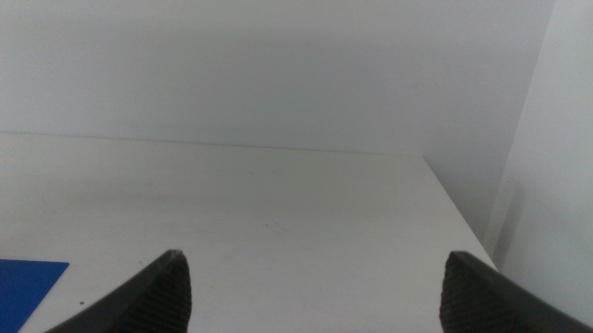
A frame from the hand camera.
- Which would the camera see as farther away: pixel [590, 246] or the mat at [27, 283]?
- pixel [590, 246]
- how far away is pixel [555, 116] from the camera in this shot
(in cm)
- about 56.8 centimeters
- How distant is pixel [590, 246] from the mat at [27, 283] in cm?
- about 58.9 centimeters
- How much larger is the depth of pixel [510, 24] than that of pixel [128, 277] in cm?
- about 21.9 centimeters
